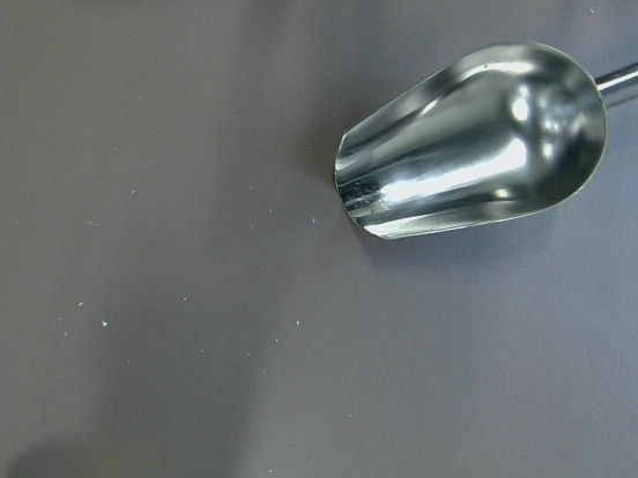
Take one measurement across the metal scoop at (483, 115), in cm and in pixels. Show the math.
Physical size: about 9.6 cm
Edge pixels: (470, 54), (507, 218)
Size in pixels = sqrt((507 - 470)^2 + (218 - 54)^2) = 168 px
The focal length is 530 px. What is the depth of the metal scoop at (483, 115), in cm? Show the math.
Distance = focal length * physical size / size in pixels = 530 * 9.6 / 168 = 30.3 cm
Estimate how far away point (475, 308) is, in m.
0.32
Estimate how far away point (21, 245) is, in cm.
33.3
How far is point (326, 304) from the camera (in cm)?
32.2
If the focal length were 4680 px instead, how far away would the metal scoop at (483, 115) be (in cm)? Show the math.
Distance = focal length * physical size / size in pixels = 4680 * 9.6 / 168 = 267.4 cm
